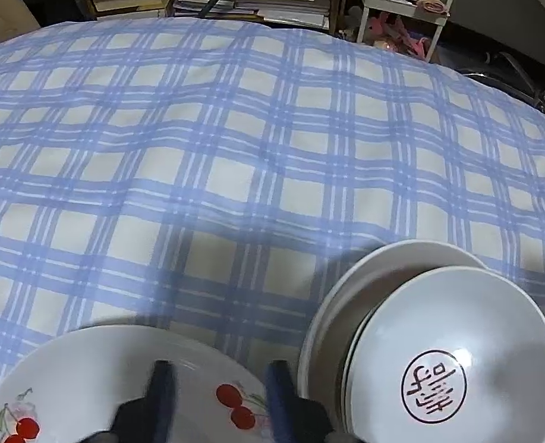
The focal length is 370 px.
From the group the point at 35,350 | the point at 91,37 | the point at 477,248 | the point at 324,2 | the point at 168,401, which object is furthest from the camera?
the point at 324,2

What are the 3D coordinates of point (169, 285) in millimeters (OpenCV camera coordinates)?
(-62, 38, 213)

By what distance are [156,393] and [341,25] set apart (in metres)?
1.07

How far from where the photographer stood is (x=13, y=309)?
19.6cm

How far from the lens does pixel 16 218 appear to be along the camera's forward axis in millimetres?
226

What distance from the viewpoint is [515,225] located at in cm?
25.9

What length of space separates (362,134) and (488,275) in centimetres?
16.3

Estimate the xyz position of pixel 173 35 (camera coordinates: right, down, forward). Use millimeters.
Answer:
(-95, -197, 338)

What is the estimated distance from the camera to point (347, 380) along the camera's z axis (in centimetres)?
14.4

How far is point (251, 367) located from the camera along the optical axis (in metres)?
0.20

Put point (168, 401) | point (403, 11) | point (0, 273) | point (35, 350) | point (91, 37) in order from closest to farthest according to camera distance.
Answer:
point (168, 401)
point (35, 350)
point (0, 273)
point (91, 37)
point (403, 11)

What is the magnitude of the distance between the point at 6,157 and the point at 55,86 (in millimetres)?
93

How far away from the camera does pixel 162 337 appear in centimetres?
16.9

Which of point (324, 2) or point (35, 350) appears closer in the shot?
point (35, 350)

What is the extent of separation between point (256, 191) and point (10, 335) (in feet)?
0.64

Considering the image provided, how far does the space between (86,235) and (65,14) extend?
100.1 cm

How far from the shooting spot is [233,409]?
17.2cm

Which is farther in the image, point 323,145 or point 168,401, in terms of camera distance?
point 323,145

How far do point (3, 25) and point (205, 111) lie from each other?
92.8 centimetres

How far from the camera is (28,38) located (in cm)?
36.3

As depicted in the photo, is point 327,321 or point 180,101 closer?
point 327,321

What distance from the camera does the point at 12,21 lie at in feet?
2.33

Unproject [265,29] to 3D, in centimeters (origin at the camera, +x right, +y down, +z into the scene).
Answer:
(-0.1, -20.7, 35.7)
